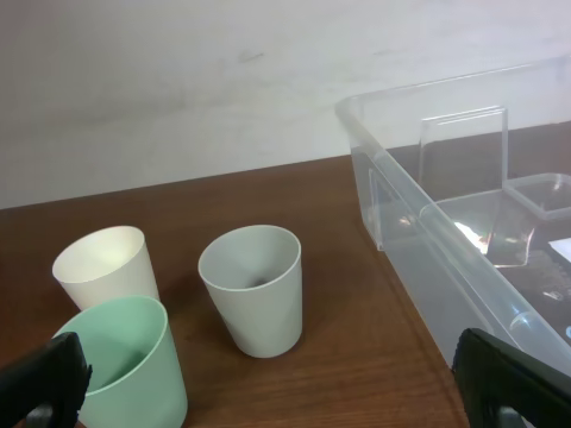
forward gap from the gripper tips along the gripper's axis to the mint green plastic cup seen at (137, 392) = 0.077 m.
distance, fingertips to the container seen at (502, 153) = 0.432 m.
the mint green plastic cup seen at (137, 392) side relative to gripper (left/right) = Left.
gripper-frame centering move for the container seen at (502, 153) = 0.254 m right, 0.055 m down.
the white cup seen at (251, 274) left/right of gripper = Left.
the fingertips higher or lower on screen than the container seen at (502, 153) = Lower.
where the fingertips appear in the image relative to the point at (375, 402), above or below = Above.
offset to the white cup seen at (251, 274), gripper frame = 0.020 m left, 0.119 m down, 0.205 m forward.
